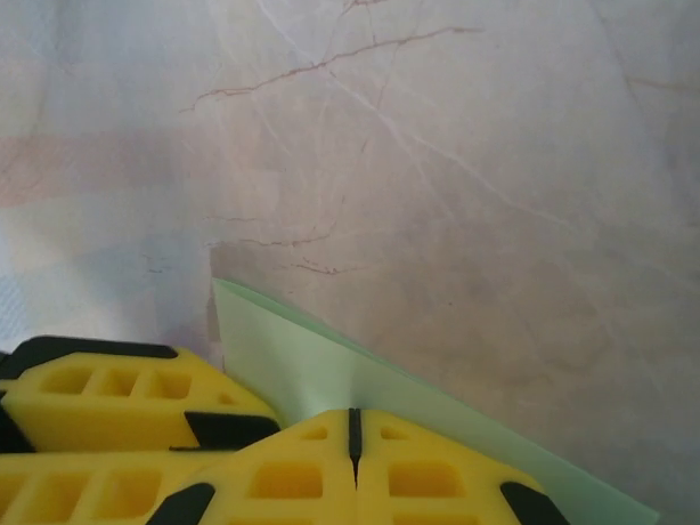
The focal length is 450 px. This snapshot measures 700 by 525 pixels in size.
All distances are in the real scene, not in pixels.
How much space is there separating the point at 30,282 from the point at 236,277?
0.671 feet

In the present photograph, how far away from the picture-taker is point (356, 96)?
0.233 ft

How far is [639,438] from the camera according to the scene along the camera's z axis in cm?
5.8

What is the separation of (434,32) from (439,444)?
0.205 feet

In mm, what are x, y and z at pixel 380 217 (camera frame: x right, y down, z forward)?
(5, -8, 75)

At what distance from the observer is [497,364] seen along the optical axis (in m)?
0.068

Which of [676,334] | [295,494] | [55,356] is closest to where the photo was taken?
[676,334]

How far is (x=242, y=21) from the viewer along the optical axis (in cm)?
8.2

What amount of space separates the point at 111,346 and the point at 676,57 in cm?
13.0

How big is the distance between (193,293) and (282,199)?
0.052 meters

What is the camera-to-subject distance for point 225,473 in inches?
2.60

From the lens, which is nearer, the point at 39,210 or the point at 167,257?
the point at 167,257

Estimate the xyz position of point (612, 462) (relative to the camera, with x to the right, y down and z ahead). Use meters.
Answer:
(0.036, 0.028, 0.061)

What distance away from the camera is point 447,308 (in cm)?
7.2

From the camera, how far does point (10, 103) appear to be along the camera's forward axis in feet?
0.592

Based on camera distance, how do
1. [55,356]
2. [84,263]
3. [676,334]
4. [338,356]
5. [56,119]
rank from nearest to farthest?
[676,334], [338,356], [55,356], [56,119], [84,263]

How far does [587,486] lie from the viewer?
0.210 feet

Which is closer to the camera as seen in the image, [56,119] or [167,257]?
[167,257]

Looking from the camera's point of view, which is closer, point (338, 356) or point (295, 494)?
point (295, 494)

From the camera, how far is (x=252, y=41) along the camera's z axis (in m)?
0.082

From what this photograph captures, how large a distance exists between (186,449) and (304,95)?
78 mm

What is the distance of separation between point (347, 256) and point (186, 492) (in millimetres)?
45

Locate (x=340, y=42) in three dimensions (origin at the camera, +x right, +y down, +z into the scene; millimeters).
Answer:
(-2, -34, 70)
